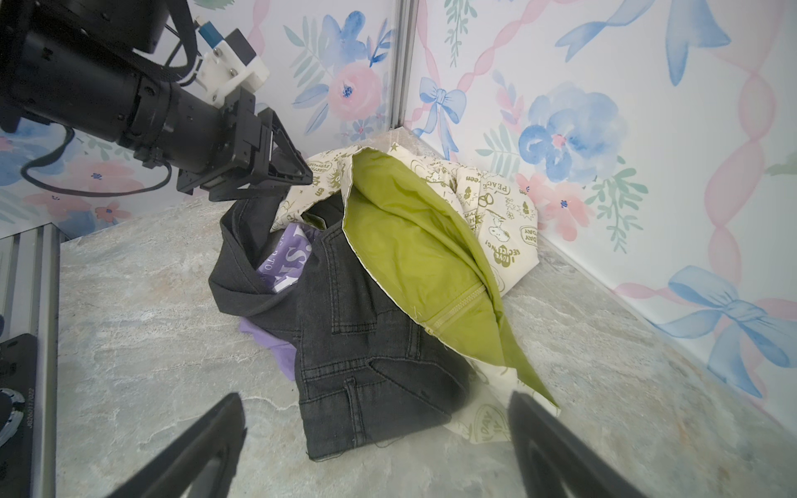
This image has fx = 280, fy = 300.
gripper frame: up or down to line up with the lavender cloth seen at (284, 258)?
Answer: Down
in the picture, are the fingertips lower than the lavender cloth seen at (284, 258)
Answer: Yes
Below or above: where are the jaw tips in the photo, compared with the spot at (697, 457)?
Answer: Above
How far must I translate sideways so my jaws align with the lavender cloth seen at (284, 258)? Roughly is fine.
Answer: 125 mm left
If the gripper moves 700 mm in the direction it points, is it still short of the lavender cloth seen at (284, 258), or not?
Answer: No
